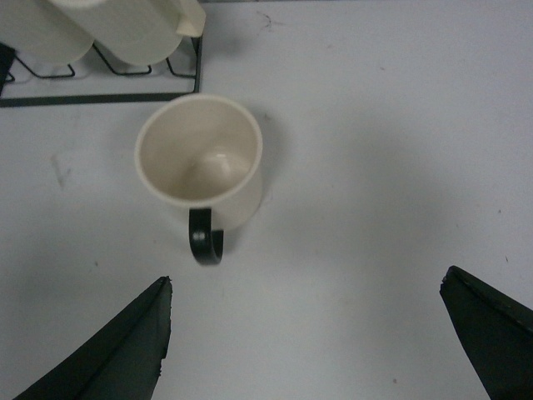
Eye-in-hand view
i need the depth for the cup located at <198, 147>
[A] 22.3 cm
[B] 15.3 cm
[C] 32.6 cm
[C] 32.6 cm
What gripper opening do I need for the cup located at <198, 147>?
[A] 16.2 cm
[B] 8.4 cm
[B] 8.4 cm
